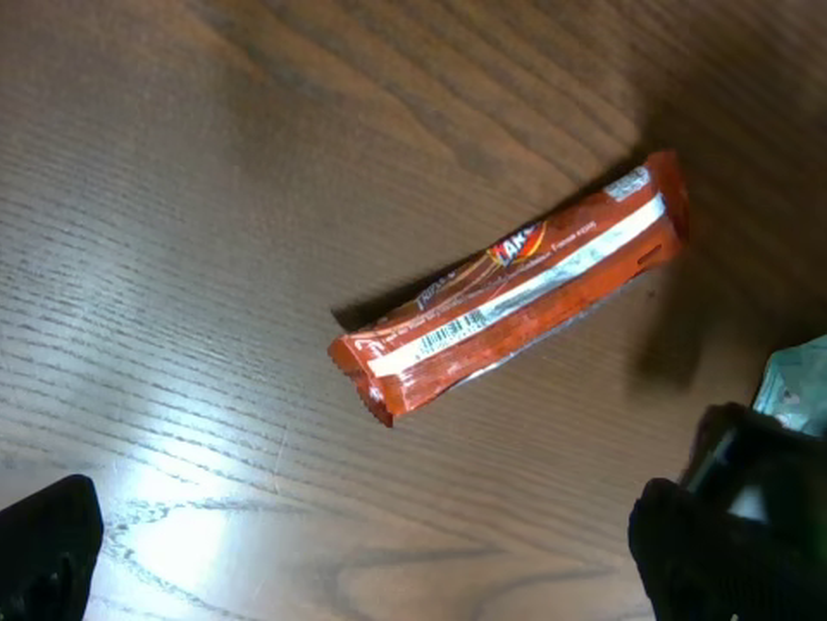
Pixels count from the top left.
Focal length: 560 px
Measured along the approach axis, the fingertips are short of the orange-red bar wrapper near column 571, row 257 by 0.161 meters.
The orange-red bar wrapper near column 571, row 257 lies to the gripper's right.
